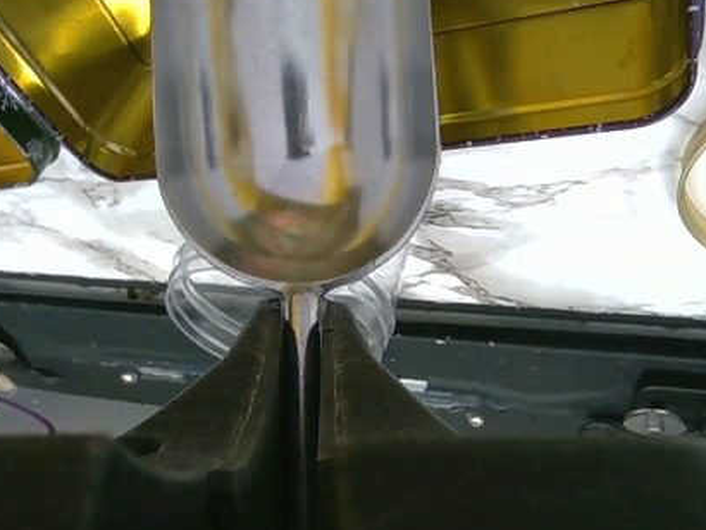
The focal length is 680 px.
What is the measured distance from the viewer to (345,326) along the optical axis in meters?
0.122

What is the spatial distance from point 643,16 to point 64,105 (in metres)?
0.160

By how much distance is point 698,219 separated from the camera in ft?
0.769

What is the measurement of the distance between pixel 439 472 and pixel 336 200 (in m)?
0.098

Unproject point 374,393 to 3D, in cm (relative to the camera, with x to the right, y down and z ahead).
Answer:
(0.3, 1.7, 9.1)

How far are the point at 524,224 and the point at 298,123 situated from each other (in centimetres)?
15.9

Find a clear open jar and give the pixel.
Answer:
[205, 301]

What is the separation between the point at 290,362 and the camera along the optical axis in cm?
10.5

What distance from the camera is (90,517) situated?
0.032 m

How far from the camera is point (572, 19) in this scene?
171mm

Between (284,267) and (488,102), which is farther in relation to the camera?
(488,102)

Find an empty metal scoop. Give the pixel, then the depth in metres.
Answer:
(295, 52), 0.122 metres

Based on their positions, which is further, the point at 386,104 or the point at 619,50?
the point at 619,50

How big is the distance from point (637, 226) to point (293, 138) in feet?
0.564

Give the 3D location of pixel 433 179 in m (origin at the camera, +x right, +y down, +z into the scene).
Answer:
(0.016, -0.017, 0.137)

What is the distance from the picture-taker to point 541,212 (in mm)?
256

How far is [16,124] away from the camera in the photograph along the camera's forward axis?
20.1 centimetres

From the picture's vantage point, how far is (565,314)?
0.306m

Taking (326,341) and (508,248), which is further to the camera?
(508,248)
